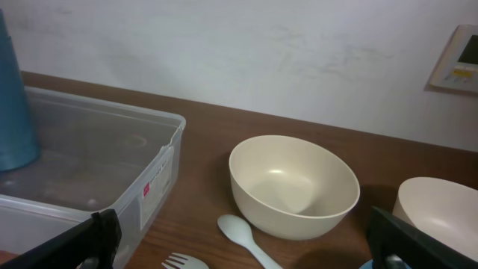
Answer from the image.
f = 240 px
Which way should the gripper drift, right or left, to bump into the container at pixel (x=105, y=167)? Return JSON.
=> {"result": "left"}
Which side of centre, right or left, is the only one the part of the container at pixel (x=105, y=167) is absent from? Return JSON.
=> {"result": "right"}
